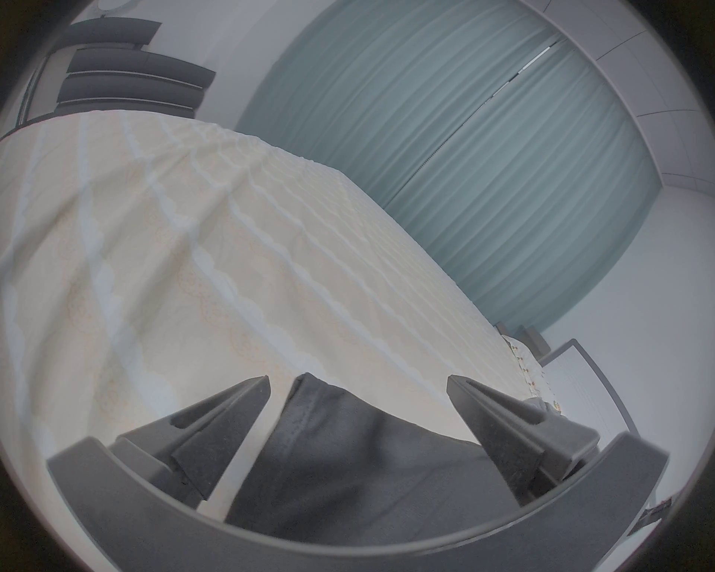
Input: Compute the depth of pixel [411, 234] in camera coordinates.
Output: about 132.9 cm
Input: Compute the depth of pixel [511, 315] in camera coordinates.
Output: about 134.8 cm
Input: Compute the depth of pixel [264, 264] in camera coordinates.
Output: about 16.8 cm
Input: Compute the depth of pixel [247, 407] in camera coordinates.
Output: about 6.9 cm
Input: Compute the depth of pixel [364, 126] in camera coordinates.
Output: about 113.8 cm
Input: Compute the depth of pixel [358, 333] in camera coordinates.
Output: about 19.4 cm
